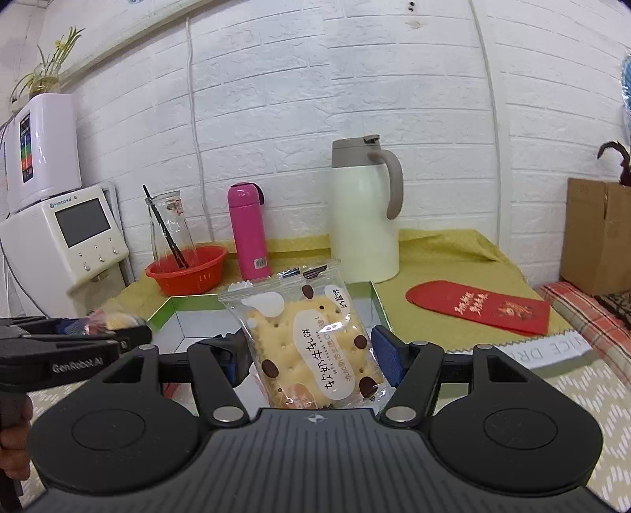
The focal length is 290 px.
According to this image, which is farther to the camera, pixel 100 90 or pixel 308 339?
pixel 100 90

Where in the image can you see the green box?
(377, 307)

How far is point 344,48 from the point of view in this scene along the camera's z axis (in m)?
0.501

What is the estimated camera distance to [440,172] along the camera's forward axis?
0.562 meters

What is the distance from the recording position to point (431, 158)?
0.556 meters

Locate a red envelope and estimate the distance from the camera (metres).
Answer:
(479, 306), 0.383 metres

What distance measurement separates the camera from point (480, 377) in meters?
0.066

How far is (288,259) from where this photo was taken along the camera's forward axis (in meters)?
0.652

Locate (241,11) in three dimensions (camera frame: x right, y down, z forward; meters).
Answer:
(-0.173, -0.564, 0.486)

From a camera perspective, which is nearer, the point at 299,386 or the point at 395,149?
the point at 299,386

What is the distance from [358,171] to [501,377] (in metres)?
0.445

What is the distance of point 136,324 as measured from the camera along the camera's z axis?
0.189 metres

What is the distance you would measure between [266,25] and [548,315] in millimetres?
764

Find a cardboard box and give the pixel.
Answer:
[596, 233]

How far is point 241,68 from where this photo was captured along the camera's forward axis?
21.22 inches

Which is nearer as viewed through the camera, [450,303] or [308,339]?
[308,339]

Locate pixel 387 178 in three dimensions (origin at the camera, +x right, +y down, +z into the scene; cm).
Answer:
(12.2, -13.4, 49.0)

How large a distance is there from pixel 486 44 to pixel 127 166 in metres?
0.931

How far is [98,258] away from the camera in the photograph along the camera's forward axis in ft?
1.918

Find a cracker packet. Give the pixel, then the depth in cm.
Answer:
(308, 339), 12.2 cm

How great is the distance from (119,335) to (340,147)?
44.1cm
